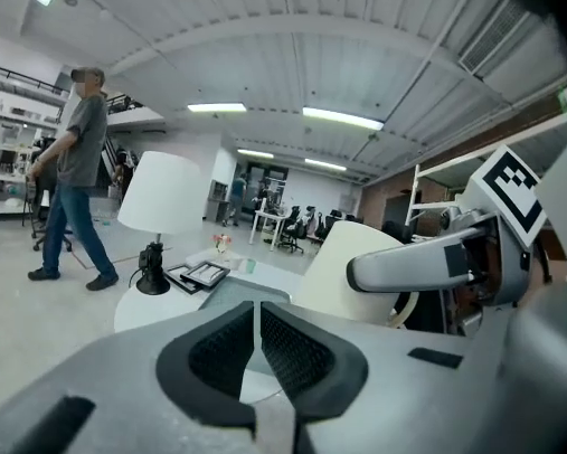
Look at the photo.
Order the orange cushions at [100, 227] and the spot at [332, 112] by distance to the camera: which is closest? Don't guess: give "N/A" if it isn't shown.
N/A
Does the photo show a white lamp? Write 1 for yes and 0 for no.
1
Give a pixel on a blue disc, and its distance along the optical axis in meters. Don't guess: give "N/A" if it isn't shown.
N/A
